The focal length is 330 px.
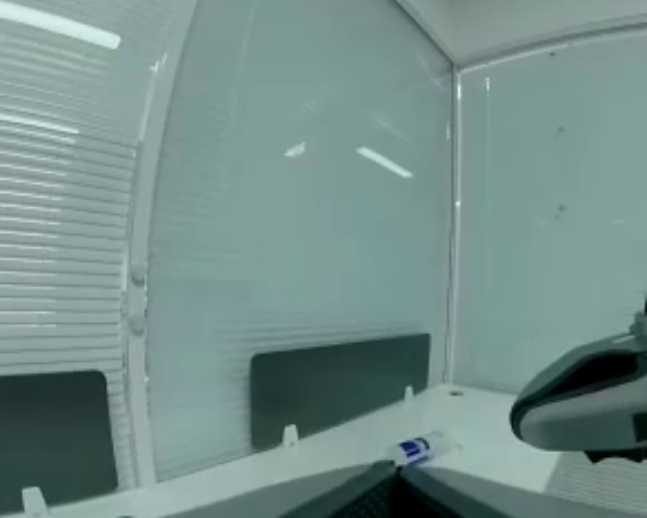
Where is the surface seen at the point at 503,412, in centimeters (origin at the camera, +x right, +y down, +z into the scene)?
(59.3, 51.3, 94.1)

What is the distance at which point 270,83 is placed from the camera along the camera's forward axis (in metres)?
0.850

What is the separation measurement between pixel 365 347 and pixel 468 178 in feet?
3.071

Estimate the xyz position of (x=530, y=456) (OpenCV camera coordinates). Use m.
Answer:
(0.491, 0.482, 0.628)

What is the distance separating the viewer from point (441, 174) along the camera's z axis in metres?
1.404

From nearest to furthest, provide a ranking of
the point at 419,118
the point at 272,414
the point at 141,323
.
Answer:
the point at 141,323 < the point at 272,414 < the point at 419,118

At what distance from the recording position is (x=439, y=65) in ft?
4.787

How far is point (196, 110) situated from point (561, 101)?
4.404 ft

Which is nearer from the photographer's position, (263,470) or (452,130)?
(263,470)

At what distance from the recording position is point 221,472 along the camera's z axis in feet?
2.096

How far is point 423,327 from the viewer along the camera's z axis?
126.2 cm

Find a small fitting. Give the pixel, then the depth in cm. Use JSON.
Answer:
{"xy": [136, 299], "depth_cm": 61.3}

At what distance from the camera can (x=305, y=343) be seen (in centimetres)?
88.3

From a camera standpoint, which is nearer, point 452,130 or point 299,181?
point 299,181

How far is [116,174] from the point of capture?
0.608 m

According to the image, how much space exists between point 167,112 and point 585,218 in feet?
4.424

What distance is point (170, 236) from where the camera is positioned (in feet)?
2.220

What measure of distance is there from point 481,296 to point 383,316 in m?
0.518
